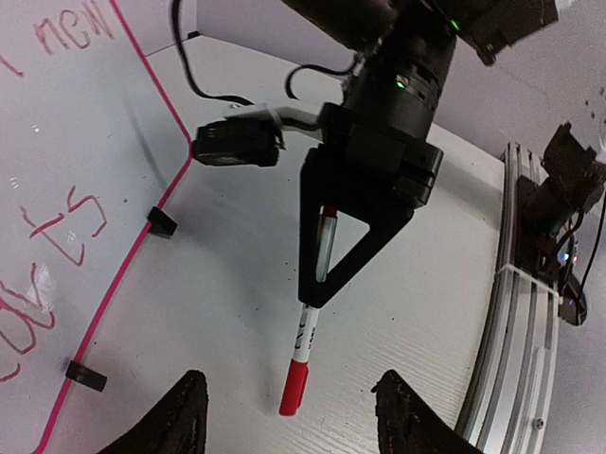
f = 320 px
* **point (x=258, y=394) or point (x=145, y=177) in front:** Point (x=258, y=394)
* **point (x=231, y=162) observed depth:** 21 cm
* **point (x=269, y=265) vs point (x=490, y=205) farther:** Point (x=490, y=205)
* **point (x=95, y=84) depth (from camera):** 21 cm
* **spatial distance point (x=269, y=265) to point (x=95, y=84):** 22 cm
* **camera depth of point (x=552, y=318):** 28 cm
